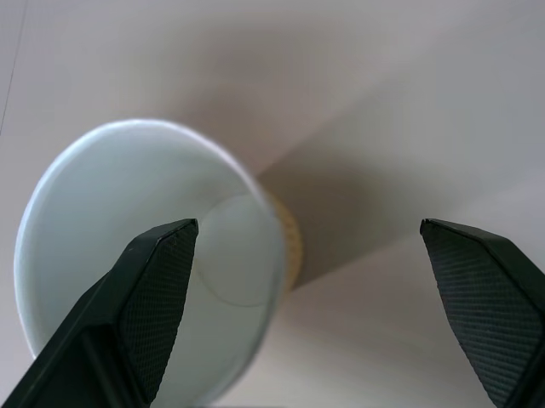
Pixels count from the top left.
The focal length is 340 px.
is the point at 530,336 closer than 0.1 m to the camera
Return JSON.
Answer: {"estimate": true}
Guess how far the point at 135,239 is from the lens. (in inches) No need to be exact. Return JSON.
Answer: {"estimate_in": 3}
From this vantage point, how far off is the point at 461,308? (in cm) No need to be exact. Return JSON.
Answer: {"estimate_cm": 8}
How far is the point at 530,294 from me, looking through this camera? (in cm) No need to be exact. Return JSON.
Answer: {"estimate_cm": 6}
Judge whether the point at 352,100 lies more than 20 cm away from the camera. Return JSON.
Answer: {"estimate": false}
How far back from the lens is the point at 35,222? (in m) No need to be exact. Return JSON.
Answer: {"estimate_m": 0.10}
